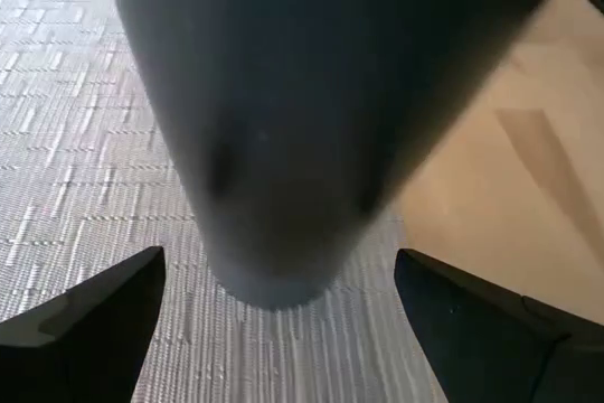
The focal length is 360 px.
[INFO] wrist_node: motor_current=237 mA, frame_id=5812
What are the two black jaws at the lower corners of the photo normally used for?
They are used to grip and hold objects so they can be picked up and moved.

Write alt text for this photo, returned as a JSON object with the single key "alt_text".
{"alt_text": "Close-up from a gripper camera of a blurry dark grey tapered object between two black jaws, above a woven grey surface and light wood."}

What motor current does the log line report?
237 mA

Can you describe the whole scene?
A blurry, dark grey object that narrows towards its rounded lower end fills the top and middle of the view. Two black gripper jaws reach in from the lower left and lower right. Beneath them is a grey woven-textured surface, with light brown wood showing on the right.

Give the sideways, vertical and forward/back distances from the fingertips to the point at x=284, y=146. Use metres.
Left: 0.004 m, then up: 0.043 m, then back: 0.030 m

